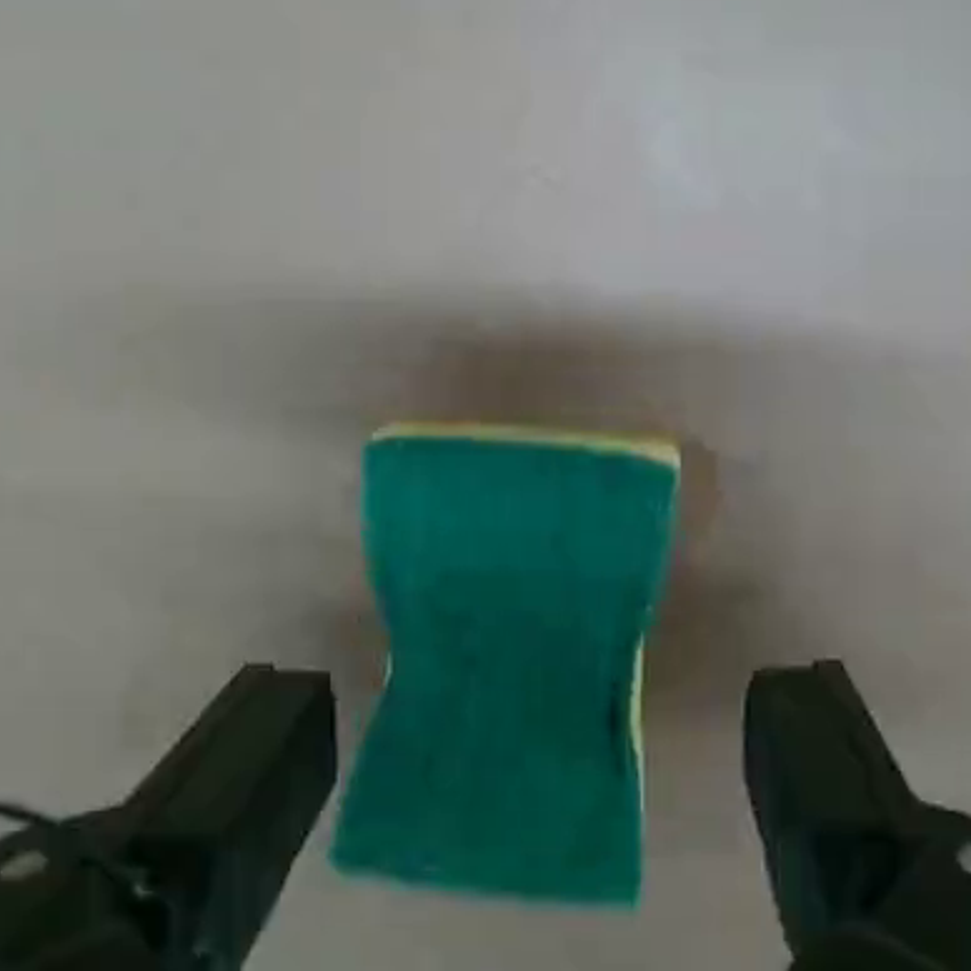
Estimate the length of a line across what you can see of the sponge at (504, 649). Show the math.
Real span ≈ 10.3 cm
Edges: (481, 891), (525, 430)
Span in pixels = √((525 − 481)² + (891 − 430)²) = 463 px
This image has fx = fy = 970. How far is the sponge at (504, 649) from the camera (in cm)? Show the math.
Depth = focal length × real span / span in pixels = 970 × 10.3 / 463 = 21.6 cm
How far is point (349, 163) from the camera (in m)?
0.230
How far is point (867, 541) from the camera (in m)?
0.237
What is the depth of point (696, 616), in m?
0.240
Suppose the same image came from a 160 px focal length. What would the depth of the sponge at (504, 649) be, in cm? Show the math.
Depth = focal length × real span / span in pixels = 160 × 10.3 / 463 = 3.6 cm
